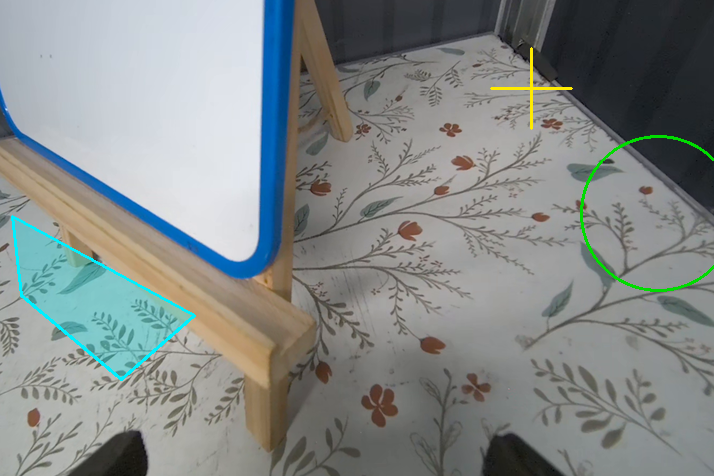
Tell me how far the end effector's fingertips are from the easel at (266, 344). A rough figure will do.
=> 0.03 metres
